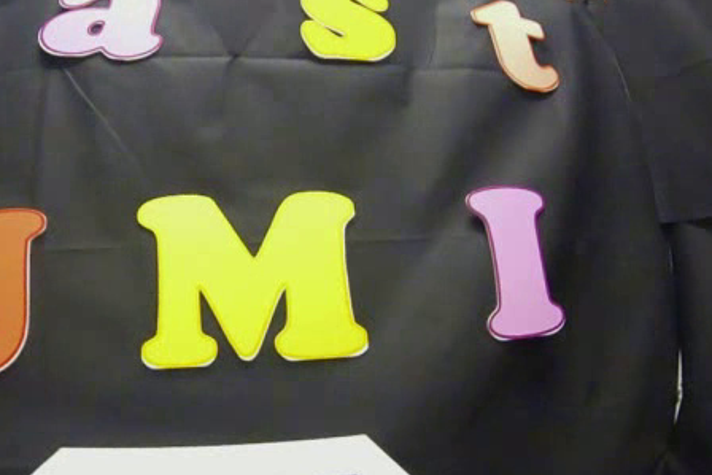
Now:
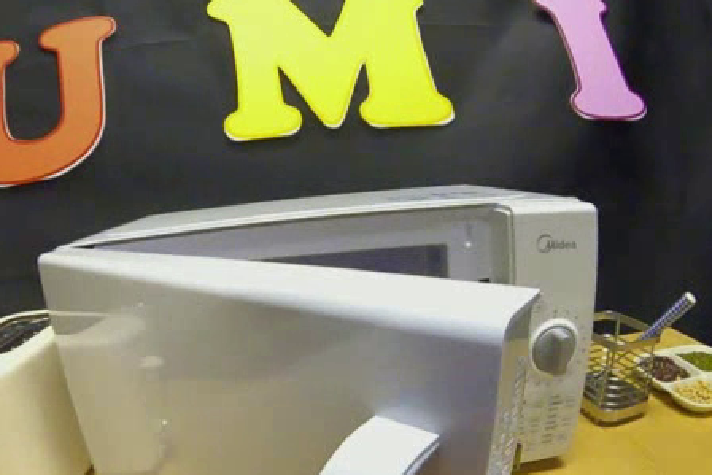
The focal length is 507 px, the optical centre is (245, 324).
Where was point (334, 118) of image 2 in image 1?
[249, 350]
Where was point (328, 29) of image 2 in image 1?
[253, 248]
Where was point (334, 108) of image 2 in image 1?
[250, 340]
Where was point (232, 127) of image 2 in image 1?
[149, 354]
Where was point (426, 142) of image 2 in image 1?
[338, 373]
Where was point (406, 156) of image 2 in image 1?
[316, 388]
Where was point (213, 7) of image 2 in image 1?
[144, 212]
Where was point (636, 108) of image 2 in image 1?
[554, 322]
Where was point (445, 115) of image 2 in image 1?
[359, 346]
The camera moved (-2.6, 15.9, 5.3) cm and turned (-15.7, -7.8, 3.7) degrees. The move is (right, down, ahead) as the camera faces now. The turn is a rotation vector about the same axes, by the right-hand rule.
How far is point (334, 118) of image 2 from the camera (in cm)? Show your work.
Same point in image 1: (249, 350)
Lens distortion: too large to triangulate
Depth by eye ≈ 64.8 cm
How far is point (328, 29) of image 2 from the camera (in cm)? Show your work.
Same point in image 1: (253, 248)
Lens distortion: too large to triangulate
Depth by eye ≈ 61.5 cm
